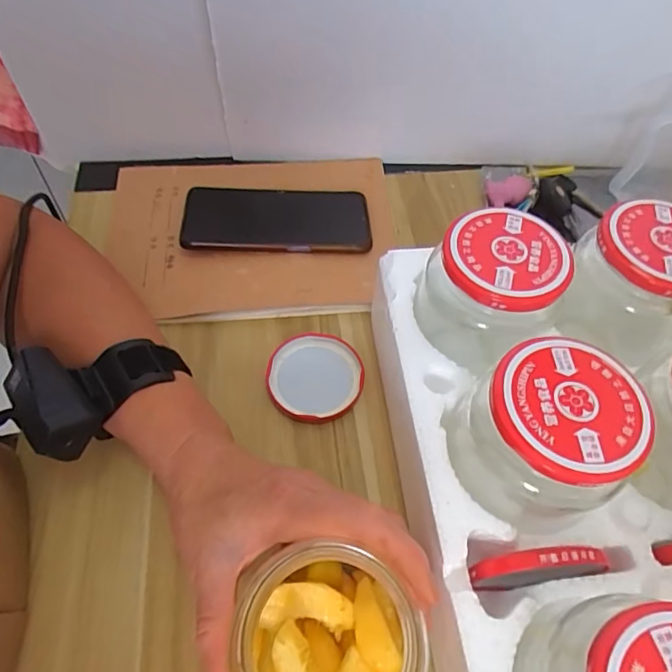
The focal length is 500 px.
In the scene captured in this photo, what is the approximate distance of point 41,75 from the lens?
444 mm

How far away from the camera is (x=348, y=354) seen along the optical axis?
0.382m

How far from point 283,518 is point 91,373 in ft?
0.531

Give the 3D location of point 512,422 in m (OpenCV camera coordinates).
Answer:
(0.078, 0.038, 0.220)

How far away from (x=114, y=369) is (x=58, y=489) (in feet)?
0.300

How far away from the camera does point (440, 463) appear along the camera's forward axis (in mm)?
267

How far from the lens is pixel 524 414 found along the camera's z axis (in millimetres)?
221

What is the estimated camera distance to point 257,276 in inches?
16.78

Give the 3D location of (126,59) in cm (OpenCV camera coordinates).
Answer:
(-17.9, -23.7, 42.5)

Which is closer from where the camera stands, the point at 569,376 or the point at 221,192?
the point at 569,376

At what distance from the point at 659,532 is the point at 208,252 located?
37.0 centimetres

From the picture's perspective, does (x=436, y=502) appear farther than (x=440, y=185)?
No

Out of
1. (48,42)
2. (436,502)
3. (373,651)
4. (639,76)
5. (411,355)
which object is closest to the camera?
(373,651)

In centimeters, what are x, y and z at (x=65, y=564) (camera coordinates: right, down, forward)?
(-16.5, 14.0, 30.3)

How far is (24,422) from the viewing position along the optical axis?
27.3 centimetres

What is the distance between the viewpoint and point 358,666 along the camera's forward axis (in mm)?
230

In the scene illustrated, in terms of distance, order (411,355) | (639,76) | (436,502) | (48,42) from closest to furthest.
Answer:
(436,502), (411,355), (48,42), (639,76)

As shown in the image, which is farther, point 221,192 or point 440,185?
point 440,185

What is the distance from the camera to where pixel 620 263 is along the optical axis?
281 millimetres

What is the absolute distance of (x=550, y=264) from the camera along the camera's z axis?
0.886ft

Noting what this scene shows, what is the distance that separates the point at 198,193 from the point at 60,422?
0.256 meters

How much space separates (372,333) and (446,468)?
0.159m
